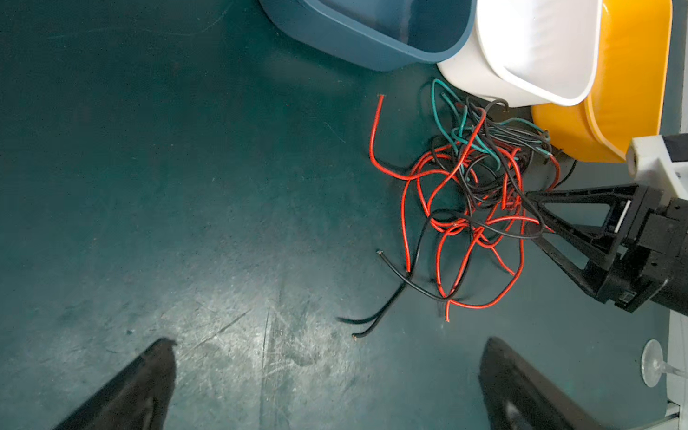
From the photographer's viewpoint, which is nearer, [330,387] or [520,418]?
[520,418]

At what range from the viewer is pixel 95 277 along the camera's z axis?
179 millimetres

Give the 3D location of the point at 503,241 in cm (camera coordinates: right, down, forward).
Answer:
(17.5, 2.5, 36.3)

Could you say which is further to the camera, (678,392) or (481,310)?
(678,392)

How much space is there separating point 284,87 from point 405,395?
27.4 cm

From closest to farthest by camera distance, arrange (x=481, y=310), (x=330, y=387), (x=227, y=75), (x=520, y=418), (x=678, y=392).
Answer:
(x=520, y=418) < (x=227, y=75) < (x=330, y=387) < (x=481, y=310) < (x=678, y=392)

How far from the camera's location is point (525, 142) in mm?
329

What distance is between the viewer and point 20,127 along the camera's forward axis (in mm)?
155

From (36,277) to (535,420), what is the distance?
23.0 centimetres

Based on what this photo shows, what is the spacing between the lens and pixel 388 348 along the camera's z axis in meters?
0.293

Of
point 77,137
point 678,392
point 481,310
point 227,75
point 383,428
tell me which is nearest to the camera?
point 77,137

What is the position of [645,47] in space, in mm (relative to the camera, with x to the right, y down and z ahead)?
(387, -203, 406)

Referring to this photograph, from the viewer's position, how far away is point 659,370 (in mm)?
562

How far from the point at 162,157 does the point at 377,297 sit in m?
0.198

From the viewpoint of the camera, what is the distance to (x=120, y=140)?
0.583ft

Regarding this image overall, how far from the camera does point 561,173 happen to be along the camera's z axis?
413 mm

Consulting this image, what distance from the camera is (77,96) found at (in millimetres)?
165

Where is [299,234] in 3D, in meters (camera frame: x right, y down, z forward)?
(-0.035, 0.013, 0.241)

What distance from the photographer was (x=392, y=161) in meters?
0.281

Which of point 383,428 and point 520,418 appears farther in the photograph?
point 383,428

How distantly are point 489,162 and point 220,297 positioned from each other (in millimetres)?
286

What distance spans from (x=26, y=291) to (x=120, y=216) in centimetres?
5.7

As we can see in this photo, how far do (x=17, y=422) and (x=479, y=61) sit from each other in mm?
371
